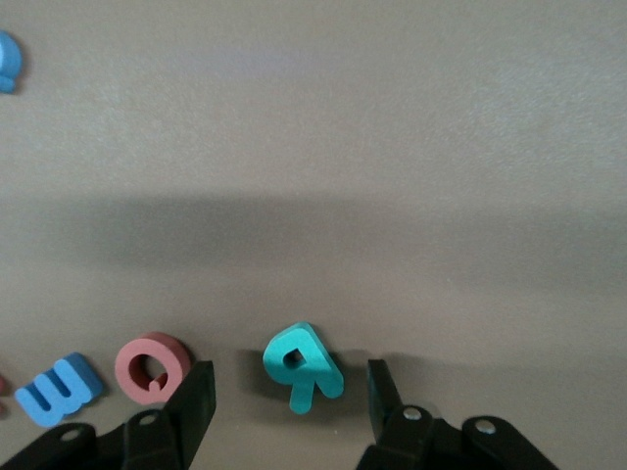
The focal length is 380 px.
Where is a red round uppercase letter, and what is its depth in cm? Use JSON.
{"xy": [147, 391], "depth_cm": 16.9}
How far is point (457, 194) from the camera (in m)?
0.147
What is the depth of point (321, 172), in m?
0.152
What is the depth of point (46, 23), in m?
0.158
